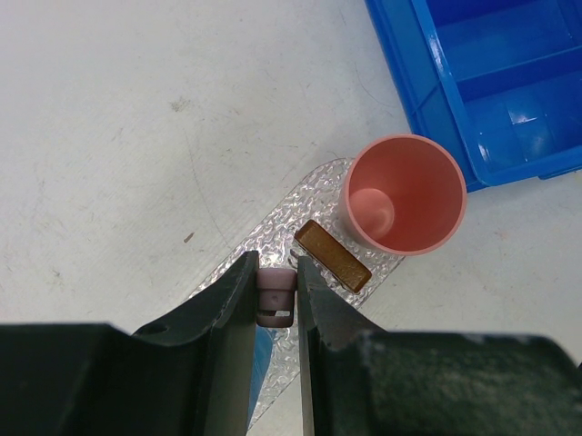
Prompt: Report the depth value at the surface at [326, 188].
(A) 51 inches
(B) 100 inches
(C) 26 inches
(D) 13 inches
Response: D

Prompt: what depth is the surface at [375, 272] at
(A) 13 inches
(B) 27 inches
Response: A

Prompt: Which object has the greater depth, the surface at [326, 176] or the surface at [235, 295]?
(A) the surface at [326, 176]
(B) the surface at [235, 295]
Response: A

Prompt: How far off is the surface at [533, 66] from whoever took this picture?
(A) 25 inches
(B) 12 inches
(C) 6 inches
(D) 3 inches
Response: B

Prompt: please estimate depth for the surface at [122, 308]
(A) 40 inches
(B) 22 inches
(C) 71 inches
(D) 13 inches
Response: D

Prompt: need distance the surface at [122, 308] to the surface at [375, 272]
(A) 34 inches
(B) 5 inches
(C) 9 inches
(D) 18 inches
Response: C

